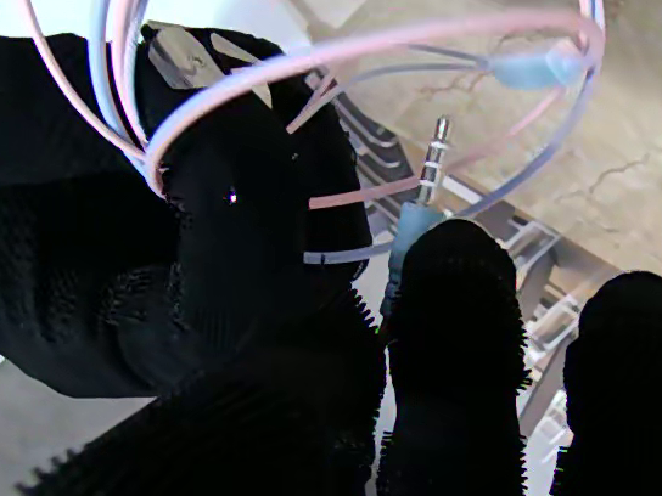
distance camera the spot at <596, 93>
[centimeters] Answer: I'd estimate 37.0 centimeters.
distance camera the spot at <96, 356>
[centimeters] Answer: I'd estimate 14.4 centimeters.
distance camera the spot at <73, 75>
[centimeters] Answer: I'd estimate 12.4 centimeters.
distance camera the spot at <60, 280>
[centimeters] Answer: I'd estimate 14.4 centimeters.
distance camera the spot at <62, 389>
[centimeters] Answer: I'd estimate 15.5 centimeters.
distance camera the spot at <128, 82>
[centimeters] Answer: I'd estimate 11.8 centimeters.
